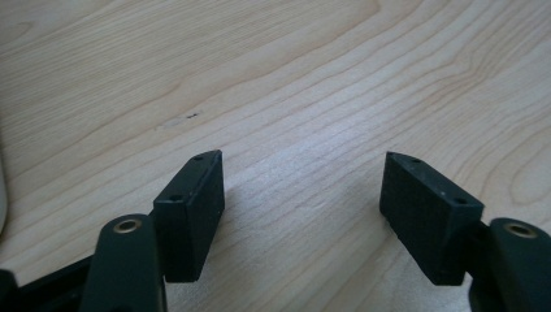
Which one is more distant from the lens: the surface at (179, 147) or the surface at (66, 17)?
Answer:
I think the surface at (66, 17).
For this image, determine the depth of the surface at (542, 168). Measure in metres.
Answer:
About 0.116m from the camera.
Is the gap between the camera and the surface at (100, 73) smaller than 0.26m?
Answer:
Yep
